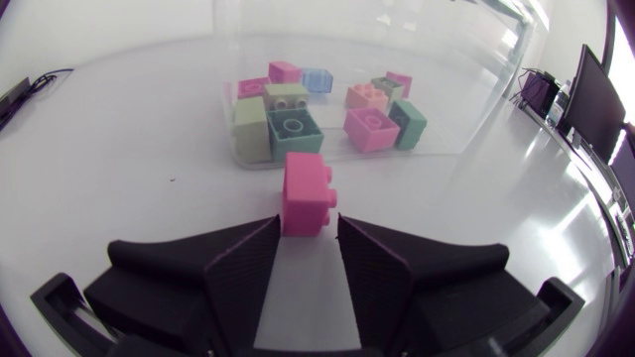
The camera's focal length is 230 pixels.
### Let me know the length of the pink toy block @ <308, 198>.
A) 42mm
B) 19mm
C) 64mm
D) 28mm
A

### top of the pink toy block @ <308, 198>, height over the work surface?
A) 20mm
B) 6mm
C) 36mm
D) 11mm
C

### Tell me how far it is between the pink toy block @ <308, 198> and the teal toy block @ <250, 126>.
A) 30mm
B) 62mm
B

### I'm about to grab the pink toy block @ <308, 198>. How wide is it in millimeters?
23mm.

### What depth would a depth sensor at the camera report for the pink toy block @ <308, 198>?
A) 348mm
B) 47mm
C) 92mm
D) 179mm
C

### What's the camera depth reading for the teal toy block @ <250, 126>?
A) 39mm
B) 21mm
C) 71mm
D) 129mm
D

